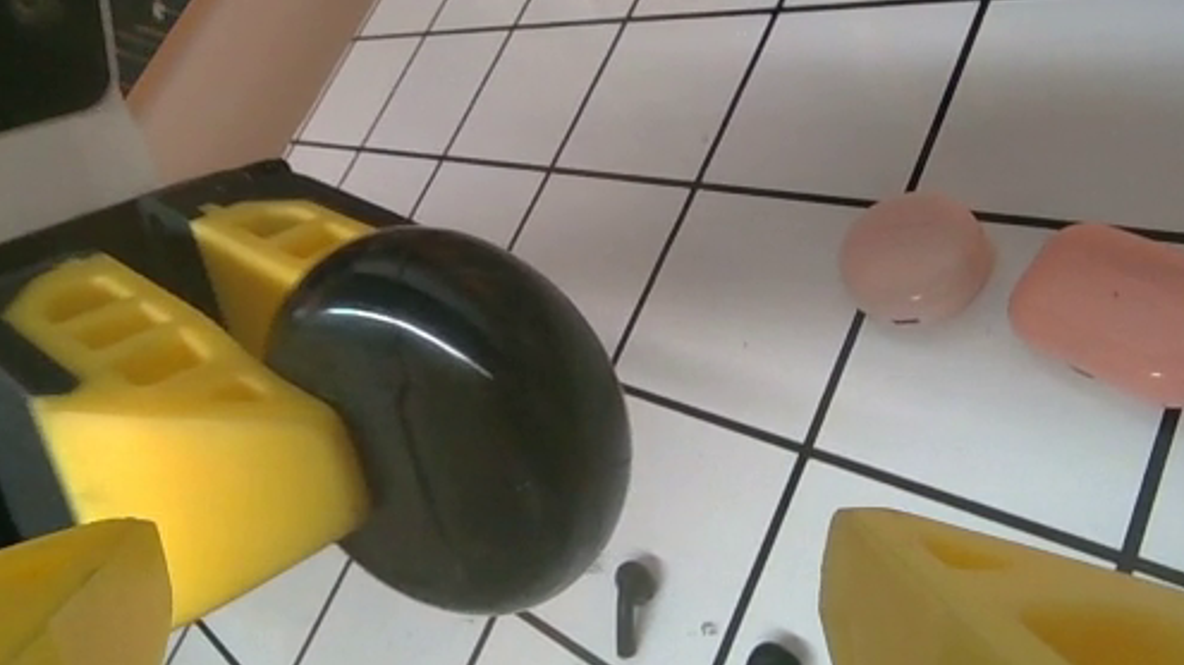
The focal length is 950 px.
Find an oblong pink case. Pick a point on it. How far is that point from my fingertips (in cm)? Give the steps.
Where the fingertips would meet: pixel (493, 564), depth ~ 9.3 cm
Oblong pink case: pixel (1113, 302), depth ~ 27.2 cm
Forward = object depth - fingertip depth = 27.2 - 9.3 = 17.9 cm
Right of the fingertips ~ 18.4 cm
Down from the fingertips ~ -0.9 cm
Straight-line distance = sqrt(forward**2 + right**2 + down**2) = sqrt(17.9**2 + 18.4**2 + (-0.9)**2) = 25.7 cm
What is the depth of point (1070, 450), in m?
0.28
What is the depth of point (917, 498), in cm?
30.0
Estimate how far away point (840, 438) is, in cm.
32.8
